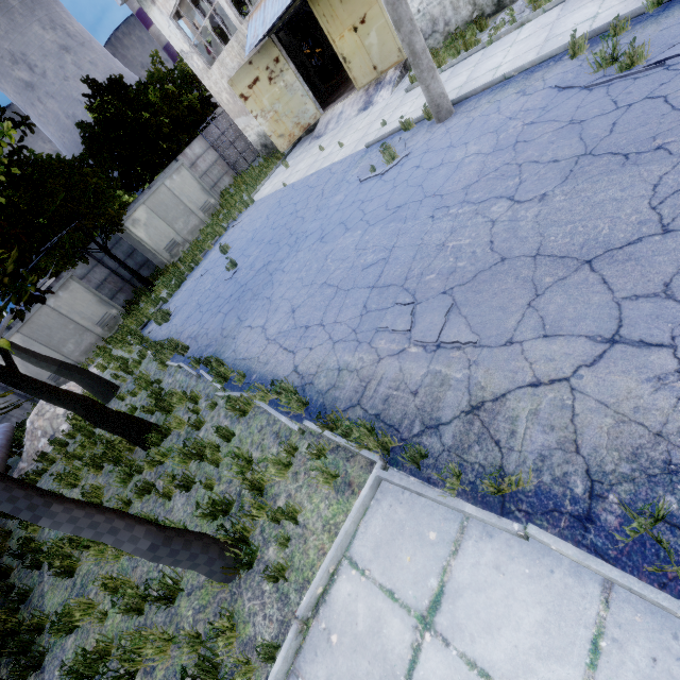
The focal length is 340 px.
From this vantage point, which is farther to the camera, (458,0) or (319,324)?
(458,0)

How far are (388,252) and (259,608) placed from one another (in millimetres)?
5654

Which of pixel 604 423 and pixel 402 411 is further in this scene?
pixel 402 411

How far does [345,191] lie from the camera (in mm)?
9930

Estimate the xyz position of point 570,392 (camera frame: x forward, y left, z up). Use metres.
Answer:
(3.10, -2.10, -0.48)

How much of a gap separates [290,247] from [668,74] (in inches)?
317

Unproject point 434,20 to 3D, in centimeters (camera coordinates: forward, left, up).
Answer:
(1231, -341, 1156)

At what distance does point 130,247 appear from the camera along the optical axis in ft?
72.8

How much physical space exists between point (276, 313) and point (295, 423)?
3.37 m

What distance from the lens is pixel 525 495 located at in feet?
9.30

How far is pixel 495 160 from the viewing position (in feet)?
20.1

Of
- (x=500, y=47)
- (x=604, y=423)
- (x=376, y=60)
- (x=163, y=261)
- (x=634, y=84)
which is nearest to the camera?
(x=604, y=423)

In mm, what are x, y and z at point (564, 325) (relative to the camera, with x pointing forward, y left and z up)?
(3506, -2317, 148)

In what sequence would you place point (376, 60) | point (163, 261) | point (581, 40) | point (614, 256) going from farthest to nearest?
point (163, 261)
point (376, 60)
point (581, 40)
point (614, 256)

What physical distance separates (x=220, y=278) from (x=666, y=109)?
1189 centimetres

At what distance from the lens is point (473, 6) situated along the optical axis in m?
11.5

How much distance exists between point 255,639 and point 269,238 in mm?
10738

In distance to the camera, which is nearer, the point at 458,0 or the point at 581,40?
the point at 581,40

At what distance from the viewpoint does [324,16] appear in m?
14.0

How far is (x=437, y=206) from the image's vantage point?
6.39m

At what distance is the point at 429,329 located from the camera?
15.0ft

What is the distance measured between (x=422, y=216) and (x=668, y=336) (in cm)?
448

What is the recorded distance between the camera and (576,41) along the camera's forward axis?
6.38 m
